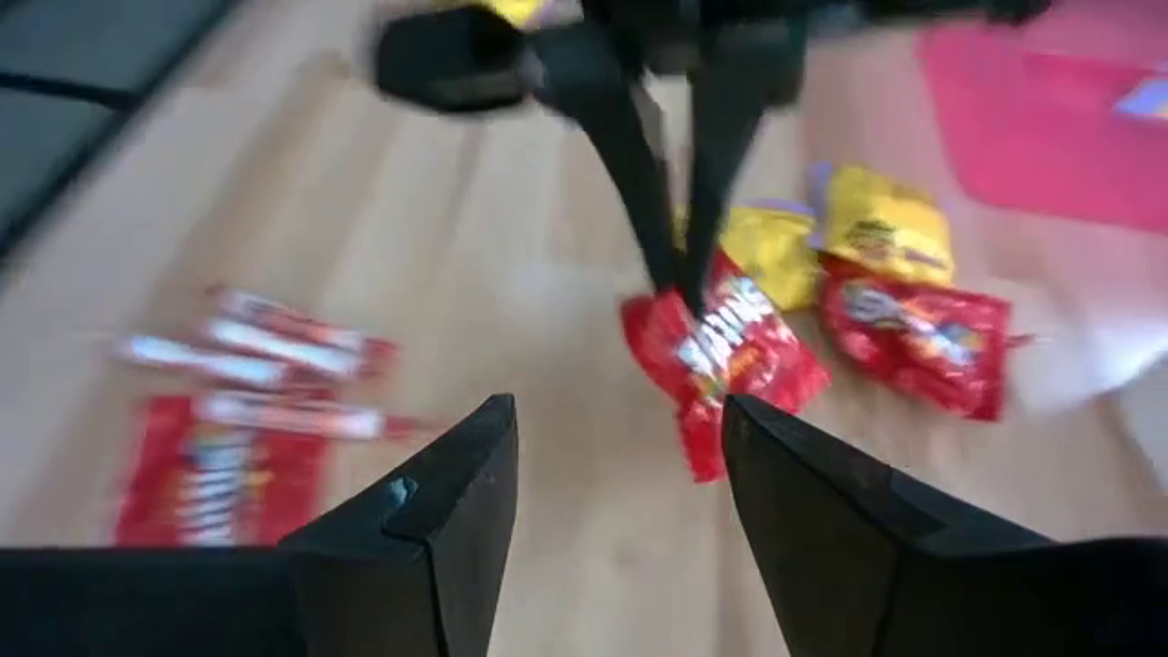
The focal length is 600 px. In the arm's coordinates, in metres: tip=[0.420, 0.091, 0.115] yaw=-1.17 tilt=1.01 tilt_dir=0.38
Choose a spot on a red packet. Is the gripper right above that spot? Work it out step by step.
Red packet: at (736, 353)
Going straight down, the gripper lands at: (600, 590)
Gap right in the image ≈ 0.042 m
Gap up in the image ≈ 0.060 m
Image right, in the arm's axes = (cos(yaw), sin(yaw)) = (cos(-1.17), sin(-1.17)) = (0.390, -0.921)
Image up, in the arm's axes = (-sin(yaw), cos(yaw)) = (0.921, 0.390)
Move = gap right * image right + gap up * image up = 0.042 * (0.390, -0.921) + 0.060 * (0.921, 0.390) = (0.072, -0.015) m
Target = tip + move = (0.420, 0.091) + (0.072, -0.015) = (0.492, 0.076) m
Distance to move = sqrt(0.072^2 + (-0.015)^2) = 0.074 m
Lined up (within 0.02 m)? 0.074 >= 0.02, so no
